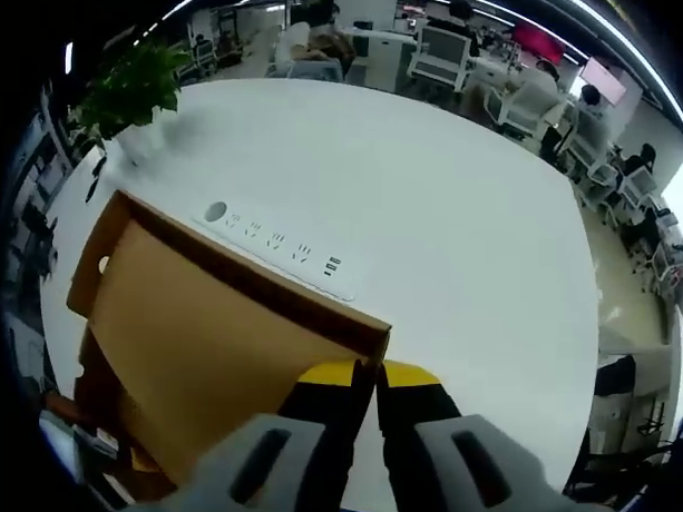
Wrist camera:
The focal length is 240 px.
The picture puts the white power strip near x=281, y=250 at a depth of 299 millimeters.
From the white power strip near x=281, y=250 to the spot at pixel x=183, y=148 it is 450 millimeters.
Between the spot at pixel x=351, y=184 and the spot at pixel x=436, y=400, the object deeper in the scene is the spot at pixel x=351, y=184.
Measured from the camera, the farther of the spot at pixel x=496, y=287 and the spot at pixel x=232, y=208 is the spot at pixel x=232, y=208.
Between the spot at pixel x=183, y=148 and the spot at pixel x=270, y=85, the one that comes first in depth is the spot at pixel x=183, y=148.
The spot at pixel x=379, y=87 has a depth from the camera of 2261 millimeters.
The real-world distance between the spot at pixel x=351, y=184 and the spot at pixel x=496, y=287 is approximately 268 millimeters.
